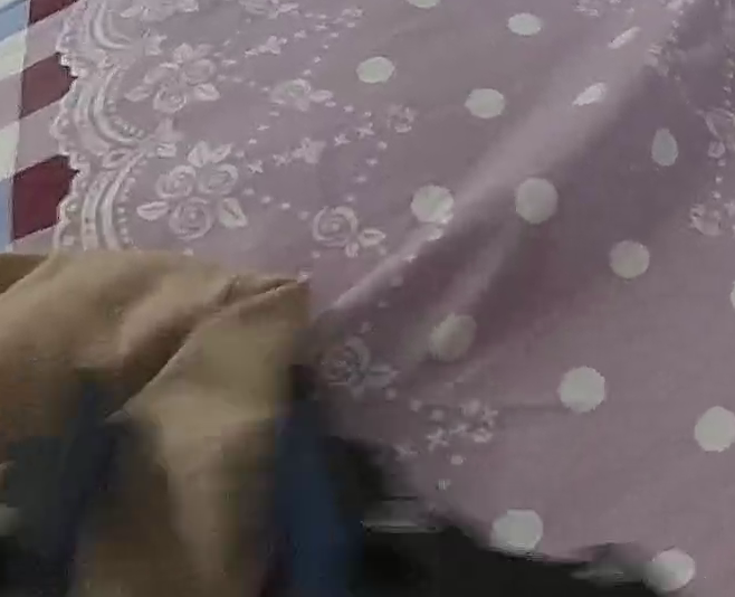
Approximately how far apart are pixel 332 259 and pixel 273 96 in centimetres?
5.3

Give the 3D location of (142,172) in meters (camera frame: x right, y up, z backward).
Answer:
(-0.056, 0.031, -0.163)

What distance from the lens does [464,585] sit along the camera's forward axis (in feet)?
0.257

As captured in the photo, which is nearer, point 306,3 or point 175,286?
point 175,286

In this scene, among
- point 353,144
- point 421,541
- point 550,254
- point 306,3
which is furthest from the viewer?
point 306,3

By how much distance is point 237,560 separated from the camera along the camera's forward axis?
0.108 meters

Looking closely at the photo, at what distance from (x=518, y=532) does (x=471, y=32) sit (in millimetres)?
122

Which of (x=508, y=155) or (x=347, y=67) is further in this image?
(x=347, y=67)

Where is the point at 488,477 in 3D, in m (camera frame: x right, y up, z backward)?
(0.023, -0.033, -0.123)

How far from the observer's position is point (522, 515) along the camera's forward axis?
11.8 cm

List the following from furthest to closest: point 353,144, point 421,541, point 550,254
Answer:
point 353,144 > point 550,254 > point 421,541

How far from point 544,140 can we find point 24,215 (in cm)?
13.2

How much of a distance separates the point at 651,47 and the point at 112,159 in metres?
0.142

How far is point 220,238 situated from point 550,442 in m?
0.083

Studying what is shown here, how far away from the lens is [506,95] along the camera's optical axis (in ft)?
0.519

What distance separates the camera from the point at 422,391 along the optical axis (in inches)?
5.01

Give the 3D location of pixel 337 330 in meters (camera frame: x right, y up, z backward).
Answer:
(-0.006, -0.006, -0.132)

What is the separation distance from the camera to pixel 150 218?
0.156 meters

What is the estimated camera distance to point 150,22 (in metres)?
0.193

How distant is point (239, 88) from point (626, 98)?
0.098m

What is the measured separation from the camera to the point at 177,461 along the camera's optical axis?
0.114 meters

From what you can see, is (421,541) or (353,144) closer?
(421,541)

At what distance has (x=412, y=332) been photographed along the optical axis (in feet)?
0.425
